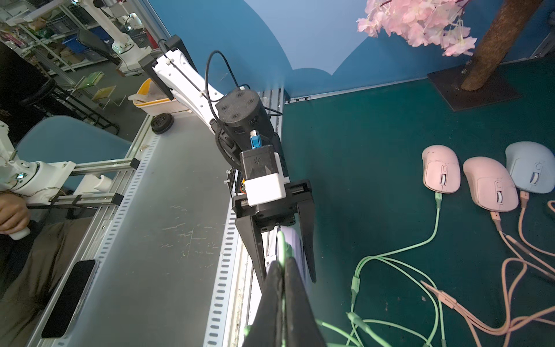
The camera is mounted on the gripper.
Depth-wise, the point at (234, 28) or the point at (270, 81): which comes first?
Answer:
the point at (234, 28)
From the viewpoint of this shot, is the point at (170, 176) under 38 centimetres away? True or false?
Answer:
false
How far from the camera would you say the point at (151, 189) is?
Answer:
approximately 61.8 centimetres
